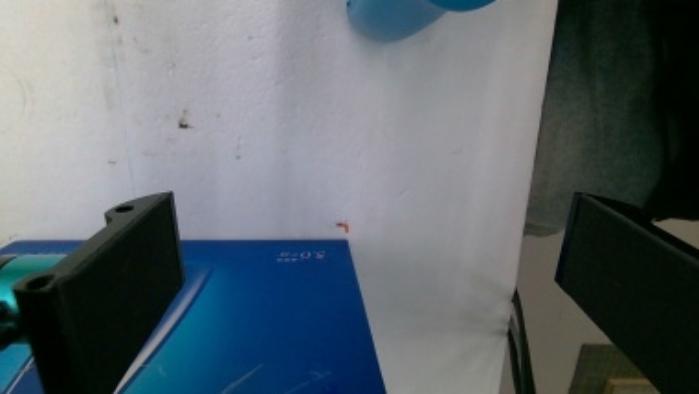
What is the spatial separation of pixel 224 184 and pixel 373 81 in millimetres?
128

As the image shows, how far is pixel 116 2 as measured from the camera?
9.64 inches

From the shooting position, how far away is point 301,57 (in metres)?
0.27

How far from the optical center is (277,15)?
25.8 centimetres

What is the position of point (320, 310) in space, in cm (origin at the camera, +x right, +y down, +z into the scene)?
(-1.6, 6.0, 21.1)

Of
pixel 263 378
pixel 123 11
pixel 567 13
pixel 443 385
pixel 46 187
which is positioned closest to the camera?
pixel 263 378

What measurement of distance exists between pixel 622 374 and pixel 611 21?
4.453ft

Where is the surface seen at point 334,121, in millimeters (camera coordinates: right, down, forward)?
(-11, -53, 281)

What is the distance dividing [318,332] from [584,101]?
33.0 centimetres

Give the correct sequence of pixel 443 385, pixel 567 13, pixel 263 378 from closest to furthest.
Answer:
pixel 263 378
pixel 443 385
pixel 567 13

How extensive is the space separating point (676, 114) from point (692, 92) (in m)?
0.02

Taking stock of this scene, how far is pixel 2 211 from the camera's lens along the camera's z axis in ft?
0.89

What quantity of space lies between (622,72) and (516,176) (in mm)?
155

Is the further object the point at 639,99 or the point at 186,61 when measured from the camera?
the point at 639,99

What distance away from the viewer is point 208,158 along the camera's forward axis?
0.28m

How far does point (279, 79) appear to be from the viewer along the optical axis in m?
0.27

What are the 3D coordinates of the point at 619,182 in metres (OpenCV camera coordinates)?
(0.253, -0.014, 0.382)

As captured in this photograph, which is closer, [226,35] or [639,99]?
[226,35]

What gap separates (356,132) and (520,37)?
13.1 centimetres

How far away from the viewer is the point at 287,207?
29.5 cm

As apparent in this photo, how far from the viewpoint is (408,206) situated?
30.5cm

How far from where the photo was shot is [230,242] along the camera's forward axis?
291 mm

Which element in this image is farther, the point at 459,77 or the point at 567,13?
the point at 567,13
